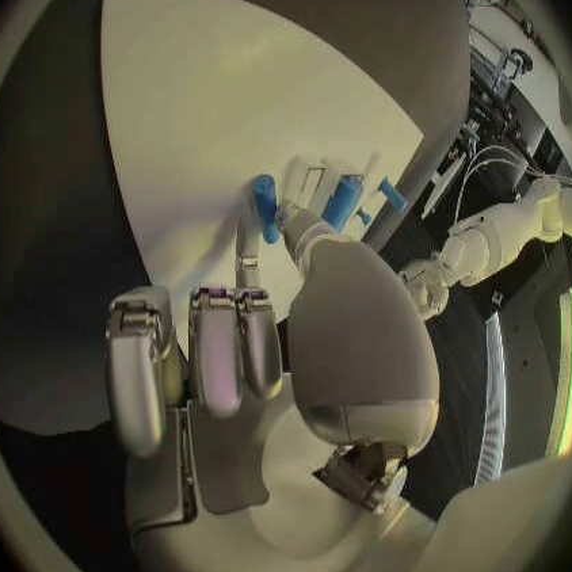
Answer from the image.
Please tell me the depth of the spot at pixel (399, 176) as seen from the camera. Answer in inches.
roughly 10.8 inches
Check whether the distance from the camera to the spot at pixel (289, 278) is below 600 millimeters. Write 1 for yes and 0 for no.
1
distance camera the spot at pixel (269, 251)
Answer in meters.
roughly 0.185 meters
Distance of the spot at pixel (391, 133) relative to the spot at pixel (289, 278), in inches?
roughly 8.3 inches
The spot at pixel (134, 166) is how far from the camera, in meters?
roughly 0.058 meters
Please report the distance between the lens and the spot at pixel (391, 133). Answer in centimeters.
roughly 16.6 centimeters
